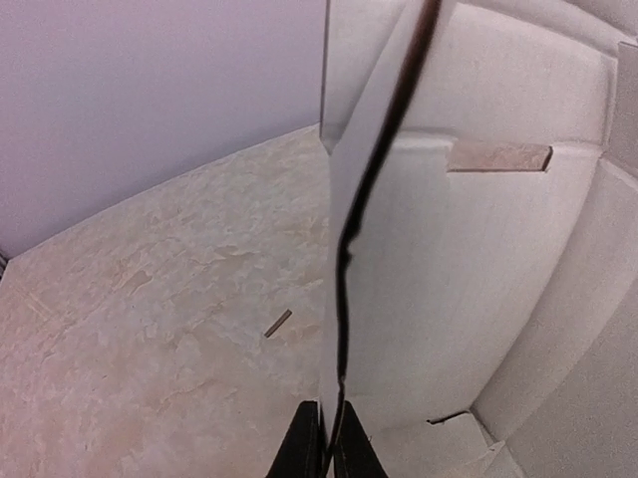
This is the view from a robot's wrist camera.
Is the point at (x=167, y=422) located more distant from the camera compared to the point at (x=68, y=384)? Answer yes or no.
No
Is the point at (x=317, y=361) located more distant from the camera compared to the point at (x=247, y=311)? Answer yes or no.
No
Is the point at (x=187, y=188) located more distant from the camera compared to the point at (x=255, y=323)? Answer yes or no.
Yes
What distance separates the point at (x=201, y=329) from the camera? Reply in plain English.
It's about 29.7cm away.
